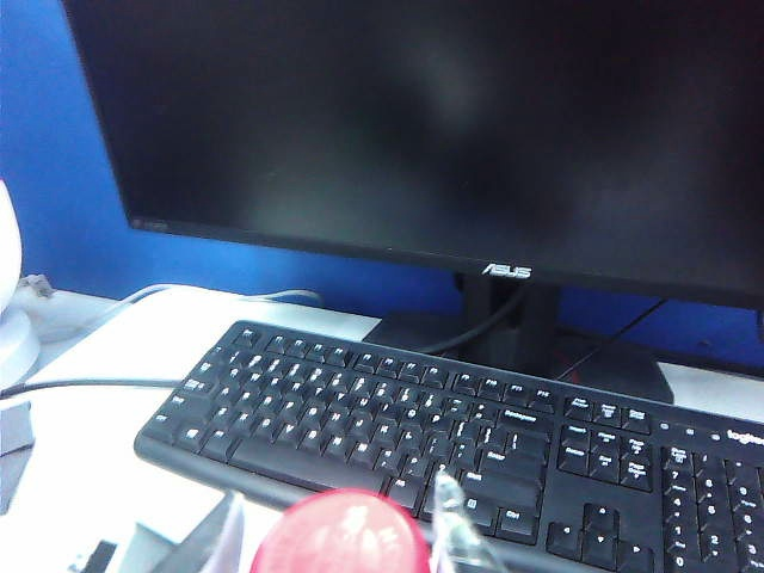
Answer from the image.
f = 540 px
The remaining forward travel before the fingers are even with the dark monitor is 25.0 cm.
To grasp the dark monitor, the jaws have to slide right.
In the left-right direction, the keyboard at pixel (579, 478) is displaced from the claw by 12.8 cm to the right.
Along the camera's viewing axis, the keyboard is 35.1 cm out.
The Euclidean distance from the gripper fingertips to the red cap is 0.7 cm.
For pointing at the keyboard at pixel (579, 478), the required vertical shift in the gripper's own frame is down.
